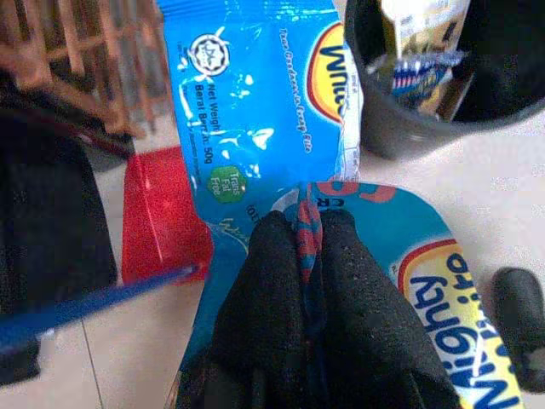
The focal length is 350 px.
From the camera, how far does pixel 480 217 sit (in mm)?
596

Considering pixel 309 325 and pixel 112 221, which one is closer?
pixel 309 325

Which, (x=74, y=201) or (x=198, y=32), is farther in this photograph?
(x=74, y=201)

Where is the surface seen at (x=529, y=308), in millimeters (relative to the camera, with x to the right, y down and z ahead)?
(420, 171, 569)

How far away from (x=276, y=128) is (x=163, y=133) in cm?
60.6

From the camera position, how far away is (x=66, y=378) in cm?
66.8

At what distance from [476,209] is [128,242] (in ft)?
1.967

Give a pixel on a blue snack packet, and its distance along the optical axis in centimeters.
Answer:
(255, 127), 11.7 centimeters

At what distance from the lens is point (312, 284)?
0.070m

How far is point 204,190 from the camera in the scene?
0.390 feet

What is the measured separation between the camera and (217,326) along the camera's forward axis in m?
0.064

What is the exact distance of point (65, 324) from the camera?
0.222m

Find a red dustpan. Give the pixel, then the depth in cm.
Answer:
(165, 212), 63.2 cm

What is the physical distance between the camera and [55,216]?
530 mm

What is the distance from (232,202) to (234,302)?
57 mm

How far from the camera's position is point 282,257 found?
71 millimetres

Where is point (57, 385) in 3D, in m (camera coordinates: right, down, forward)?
(-0.415, 0.348, 0.669)

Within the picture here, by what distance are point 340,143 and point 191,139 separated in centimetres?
5.0

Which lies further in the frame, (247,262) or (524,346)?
(524,346)
